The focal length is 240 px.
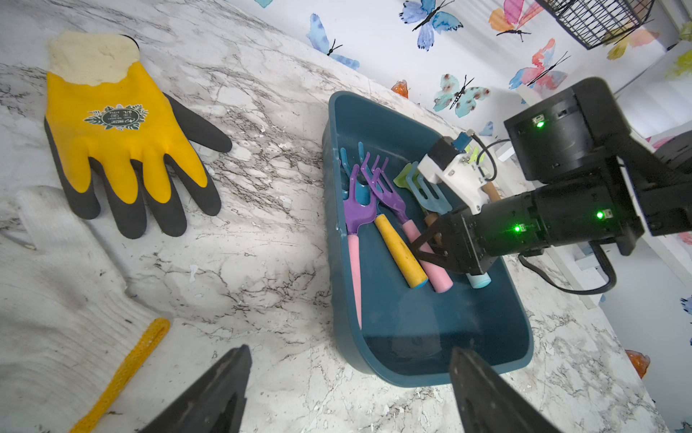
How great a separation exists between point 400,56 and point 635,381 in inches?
31.12

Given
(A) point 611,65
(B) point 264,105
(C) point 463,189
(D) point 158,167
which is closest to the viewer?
(D) point 158,167

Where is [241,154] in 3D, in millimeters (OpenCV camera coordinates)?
(-135, -77, 302)

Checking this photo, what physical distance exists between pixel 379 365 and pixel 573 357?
445mm

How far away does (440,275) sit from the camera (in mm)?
318

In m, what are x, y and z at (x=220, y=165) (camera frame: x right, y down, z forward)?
(-0.150, -0.060, 0.281)

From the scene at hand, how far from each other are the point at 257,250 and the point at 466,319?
0.943 feet

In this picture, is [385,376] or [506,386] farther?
[385,376]

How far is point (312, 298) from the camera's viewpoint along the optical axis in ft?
0.838

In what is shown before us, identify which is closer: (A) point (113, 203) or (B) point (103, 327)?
(B) point (103, 327)

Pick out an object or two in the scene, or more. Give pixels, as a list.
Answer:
- white knit glove (57, 293)

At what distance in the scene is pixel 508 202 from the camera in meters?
0.225

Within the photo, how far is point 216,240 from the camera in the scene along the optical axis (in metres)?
0.239

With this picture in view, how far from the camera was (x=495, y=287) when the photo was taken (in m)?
0.325

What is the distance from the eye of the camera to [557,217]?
0.646 ft

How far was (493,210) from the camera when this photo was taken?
23.2 centimetres

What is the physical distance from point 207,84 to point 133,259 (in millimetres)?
242

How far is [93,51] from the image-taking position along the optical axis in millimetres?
245
